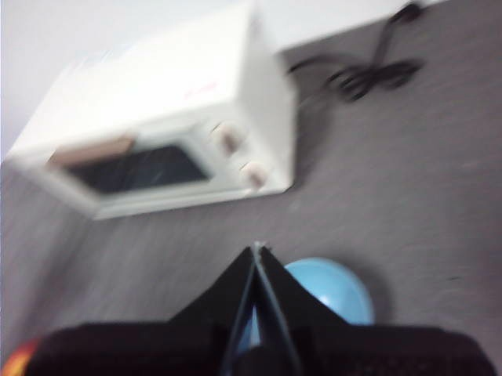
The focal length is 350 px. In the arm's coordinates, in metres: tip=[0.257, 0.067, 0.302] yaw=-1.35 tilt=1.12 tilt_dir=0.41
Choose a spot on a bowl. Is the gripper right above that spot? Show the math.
Bowl: at (333, 292)
Where the gripper would land: below the picture
Gap right in the picture ~ -0.010 m
Gap up in the picture ~ 0.099 m
Picture right, in the arm's axes = (cos(yaw), sin(yaw)) = (cos(-1.35), sin(-1.35)) = (0.219, -0.976)
Picture up, in the arm's axes = (-sin(yaw), cos(yaw)) = (0.976, 0.219)
Move = gap right * picture right + gap up * picture up = -0.010 * (0.219, -0.976) + 0.099 * (0.976, 0.219) = (0.094, 0.031) m
New position = tip + move = (0.257, 0.067) + (0.094, 0.031) = (0.351, 0.098) m
Distance to move = sqrt(0.094**2 + 0.031**2) = 0.099 m
Lined up (within 0.02 m)? 0.099 >= 0.02, so no
